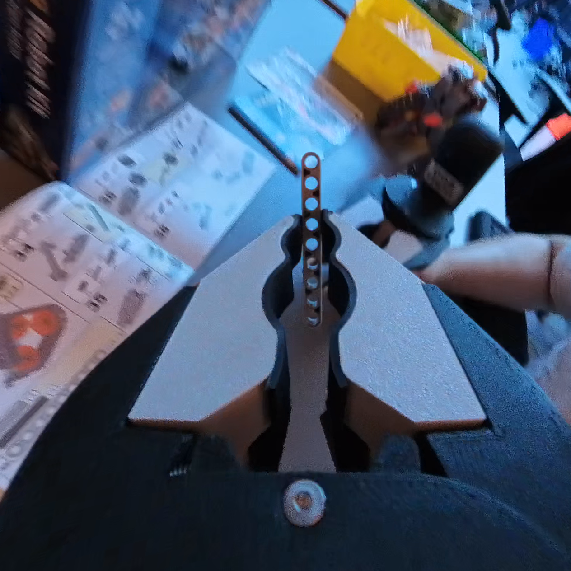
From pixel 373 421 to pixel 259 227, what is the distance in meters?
0.332

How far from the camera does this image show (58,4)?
18.3 centimetres

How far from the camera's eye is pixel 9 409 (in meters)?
0.244

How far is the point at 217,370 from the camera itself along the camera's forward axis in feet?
0.252

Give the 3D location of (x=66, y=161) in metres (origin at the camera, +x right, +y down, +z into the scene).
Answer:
(-0.162, -0.094, 0.278)

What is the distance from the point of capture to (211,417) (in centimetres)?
6.9

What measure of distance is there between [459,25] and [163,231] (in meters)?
0.860

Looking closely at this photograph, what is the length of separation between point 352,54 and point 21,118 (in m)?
0.543

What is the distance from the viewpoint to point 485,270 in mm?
432

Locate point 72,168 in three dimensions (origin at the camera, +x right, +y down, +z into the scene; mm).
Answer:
(-166, -94, 294)

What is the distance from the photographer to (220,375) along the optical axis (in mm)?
76

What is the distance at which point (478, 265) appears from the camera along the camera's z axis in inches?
16.98

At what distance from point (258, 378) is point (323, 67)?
0.661 meters

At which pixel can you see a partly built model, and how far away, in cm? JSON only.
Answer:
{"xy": [430, 106], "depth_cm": 50.2}

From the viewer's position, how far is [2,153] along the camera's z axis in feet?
1.001
